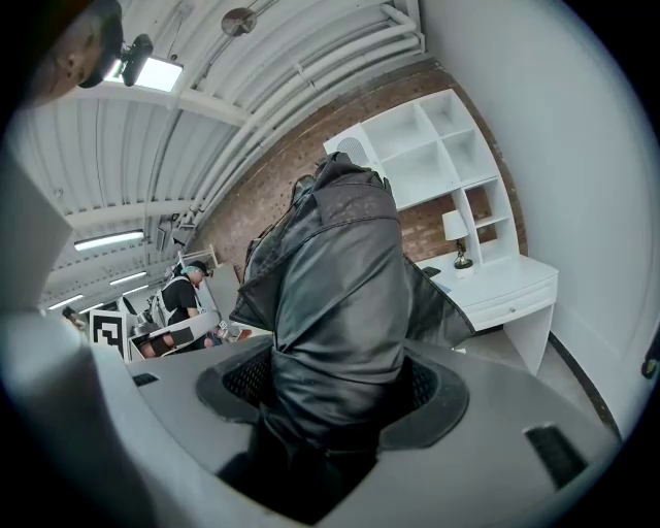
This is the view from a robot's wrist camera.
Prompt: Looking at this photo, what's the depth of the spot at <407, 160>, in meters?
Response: It's about 0.925 m away.

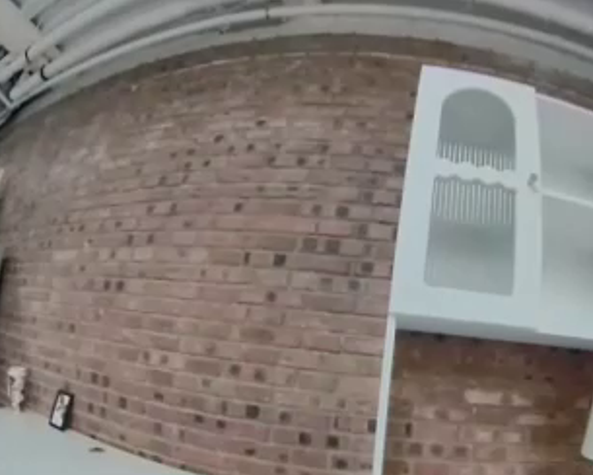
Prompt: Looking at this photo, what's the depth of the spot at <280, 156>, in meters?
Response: It's about 1.127 m away.

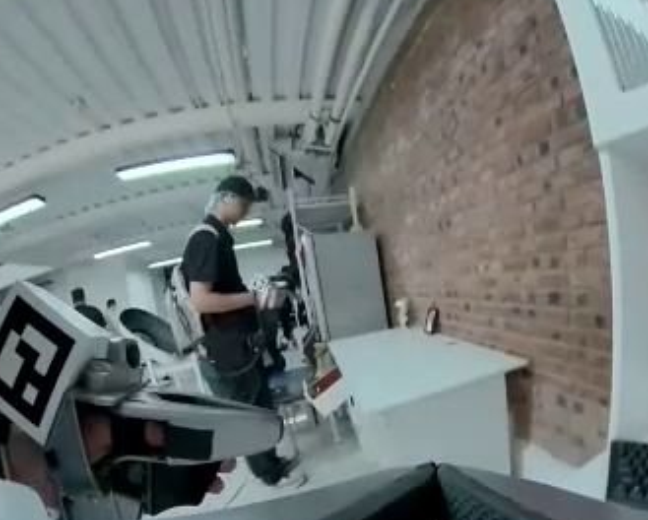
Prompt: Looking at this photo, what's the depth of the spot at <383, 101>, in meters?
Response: It's about 2.094 m away.

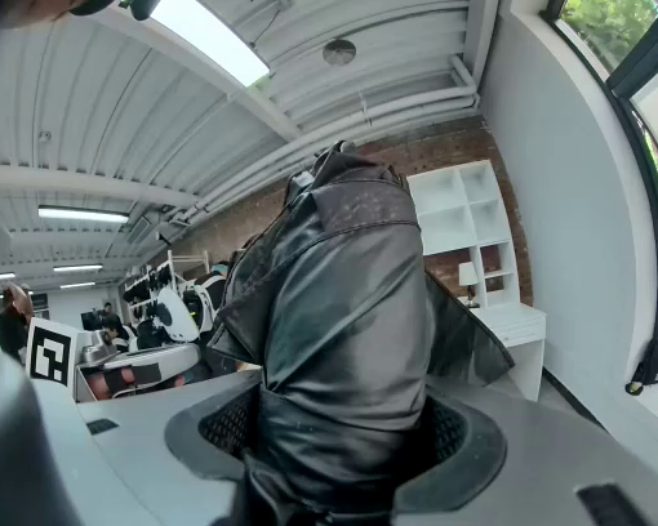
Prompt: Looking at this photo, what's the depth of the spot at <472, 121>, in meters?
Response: It's about 1.439 m away.

